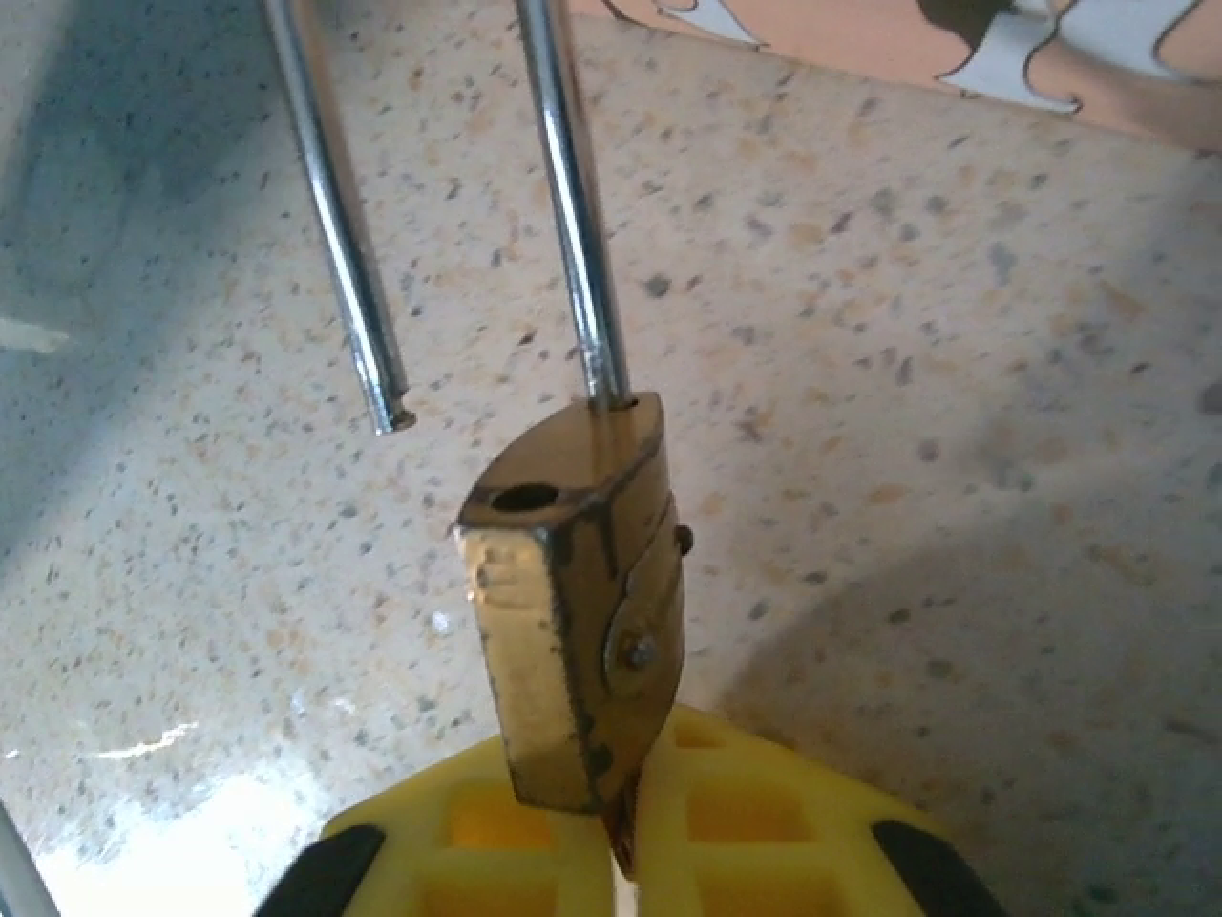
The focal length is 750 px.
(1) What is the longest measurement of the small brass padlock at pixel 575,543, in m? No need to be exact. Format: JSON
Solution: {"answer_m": 0.03}
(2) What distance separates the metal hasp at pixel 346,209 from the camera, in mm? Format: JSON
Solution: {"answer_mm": 65}
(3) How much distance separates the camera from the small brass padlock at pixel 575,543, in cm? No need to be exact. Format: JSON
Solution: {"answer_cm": 6}
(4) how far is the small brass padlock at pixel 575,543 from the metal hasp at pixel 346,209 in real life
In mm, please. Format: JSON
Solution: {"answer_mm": 36}
